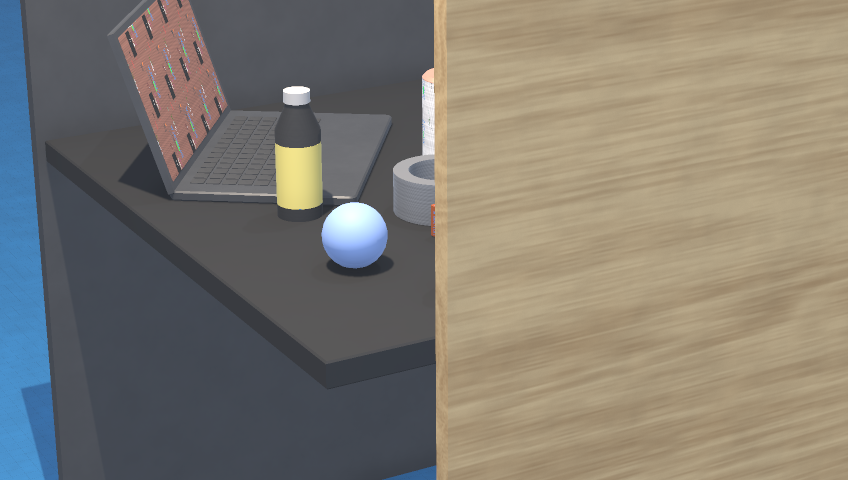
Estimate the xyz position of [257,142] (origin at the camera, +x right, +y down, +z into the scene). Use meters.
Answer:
(-0.206, -0.120, 2.469)

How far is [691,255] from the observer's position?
5.695 feet

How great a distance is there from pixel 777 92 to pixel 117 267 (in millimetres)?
1165

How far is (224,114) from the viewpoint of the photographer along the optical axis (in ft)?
8.43

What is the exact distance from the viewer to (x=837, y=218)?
1.81m

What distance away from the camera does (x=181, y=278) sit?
2689 millimetres

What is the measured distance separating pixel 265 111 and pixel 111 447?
51.4cm

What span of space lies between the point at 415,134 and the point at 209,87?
268mm

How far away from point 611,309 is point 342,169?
72.6 cm

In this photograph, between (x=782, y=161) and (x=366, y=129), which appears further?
(x=366, y=129)

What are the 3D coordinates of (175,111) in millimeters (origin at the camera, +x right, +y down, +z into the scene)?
(-296, -153, 2382)

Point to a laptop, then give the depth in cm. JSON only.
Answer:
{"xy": [206, 124], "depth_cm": 248.4}

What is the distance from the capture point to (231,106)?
264.6 cm

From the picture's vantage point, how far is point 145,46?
2.34m

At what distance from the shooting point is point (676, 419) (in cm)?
178.7

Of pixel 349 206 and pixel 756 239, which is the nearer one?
pixel 756 239

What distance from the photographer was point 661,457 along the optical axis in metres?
1.79

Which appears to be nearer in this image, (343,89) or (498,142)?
(498,142)
